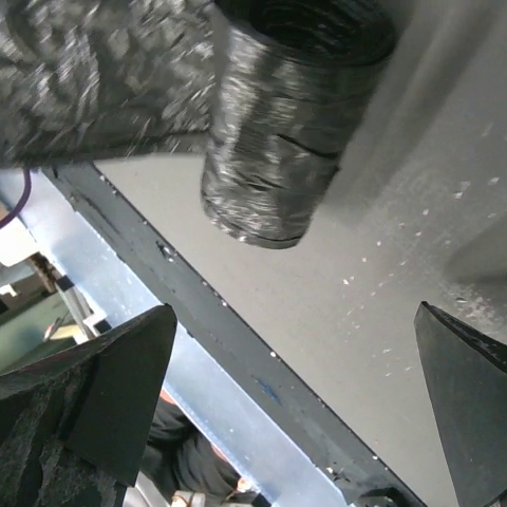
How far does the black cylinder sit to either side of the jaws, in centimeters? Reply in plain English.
0.3 cm to the right to line up with the black cylinder.
